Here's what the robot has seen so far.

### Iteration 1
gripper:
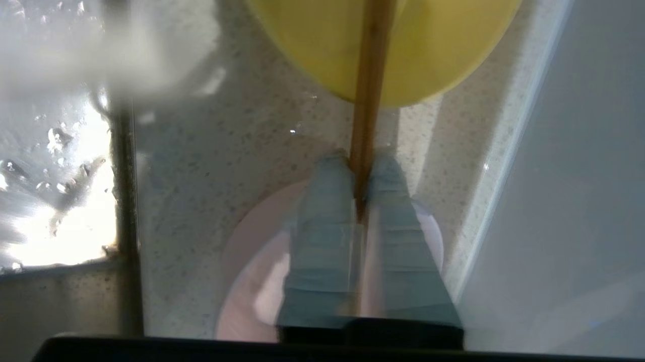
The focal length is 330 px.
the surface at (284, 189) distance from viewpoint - 16 centimeters

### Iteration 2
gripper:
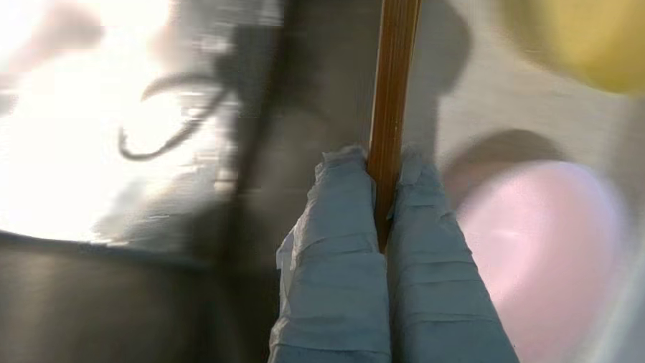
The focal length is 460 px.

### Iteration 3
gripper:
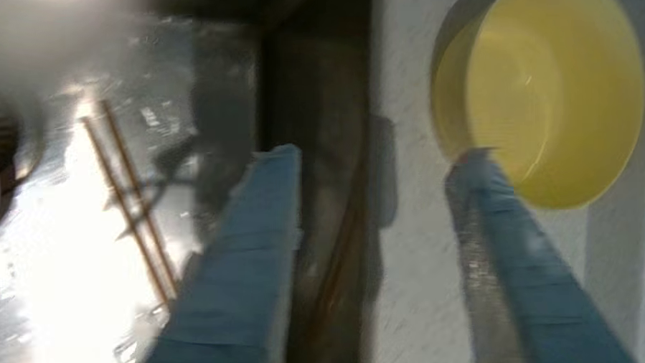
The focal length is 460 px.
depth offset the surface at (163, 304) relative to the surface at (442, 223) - 16 centimeters
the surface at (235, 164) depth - 46 centimeters
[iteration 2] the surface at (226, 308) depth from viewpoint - 39 centimeters
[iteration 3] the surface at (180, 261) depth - 44 centimeters
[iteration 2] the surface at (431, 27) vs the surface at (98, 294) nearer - the surface at (431, 27)
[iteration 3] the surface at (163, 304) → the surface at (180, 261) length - 4 centimeters
